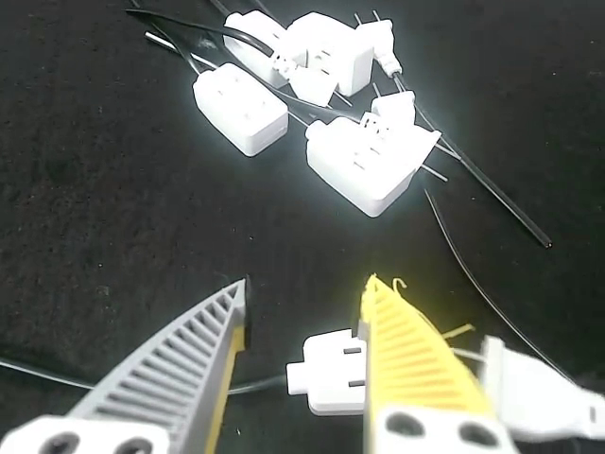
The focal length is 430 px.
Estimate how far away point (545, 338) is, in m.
0.184
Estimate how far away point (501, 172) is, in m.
0.226
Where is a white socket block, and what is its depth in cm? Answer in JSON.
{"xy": [257, 24], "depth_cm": 25.0}
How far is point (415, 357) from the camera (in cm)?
9.1
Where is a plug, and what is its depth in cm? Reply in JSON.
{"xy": [240, 108], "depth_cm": 21.9}
